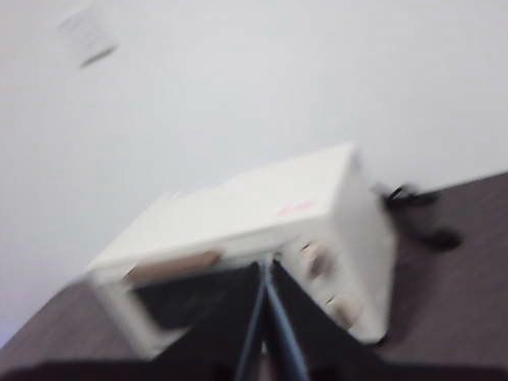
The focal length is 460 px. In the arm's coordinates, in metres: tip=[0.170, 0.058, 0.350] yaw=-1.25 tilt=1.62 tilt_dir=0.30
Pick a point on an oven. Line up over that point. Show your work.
Oven: at (249, 246)
Going straight down, the gripper lands: below the picture
Offset right in the picture ≈ -0.077 m
Offset up in the picture ≈ 0.359 m
Picture right, in the arm's axes = (cos(yaw), sin(yaw)) = (cos(-1.25), sin(-1.25)) = (0.315, -0.949)
Picture up, in the arm's axes = (-sin(yaw), cos(yaw)) = (0.949, 0.315)
Move = offset right × picture right + offset up × picture up = -0.077 × (0.315, -0.949) + 0.359 × (0.949, 0.315) = (0.316, 0.186) m
Target = tip + move = (0.170, 0.058) + (0.316, 0.186) = (0.486, 0.244) m
Length of the move = √(0.316² + 0.186²) = 0.367 m
Lined up to begin with (within 0.02 m)? 0.367 ≥ 0.02, so no
